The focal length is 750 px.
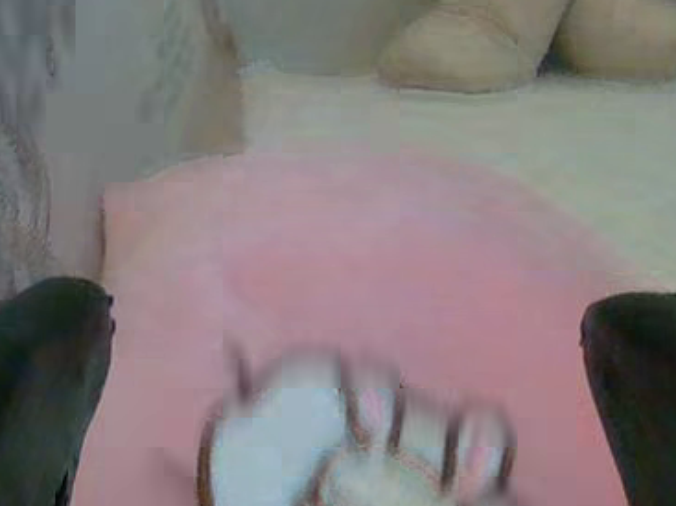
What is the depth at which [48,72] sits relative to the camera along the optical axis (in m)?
0.380

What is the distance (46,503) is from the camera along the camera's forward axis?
8.0 cm

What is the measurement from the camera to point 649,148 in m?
0.866

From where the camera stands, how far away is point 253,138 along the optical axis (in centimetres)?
88.7

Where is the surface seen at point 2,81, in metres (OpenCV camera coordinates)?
(-0.147, -0.075, 0.317)

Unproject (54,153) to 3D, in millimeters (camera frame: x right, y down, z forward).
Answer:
(-140, -49, 361)

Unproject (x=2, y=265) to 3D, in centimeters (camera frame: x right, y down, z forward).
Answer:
(-12.5, 0.5, 27.1)

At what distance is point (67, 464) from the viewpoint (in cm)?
8.8

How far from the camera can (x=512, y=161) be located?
2.734 feet

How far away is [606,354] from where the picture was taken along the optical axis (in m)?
0.101

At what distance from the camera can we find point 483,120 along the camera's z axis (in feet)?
3.094

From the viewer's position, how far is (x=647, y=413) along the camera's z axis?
9.0 cm
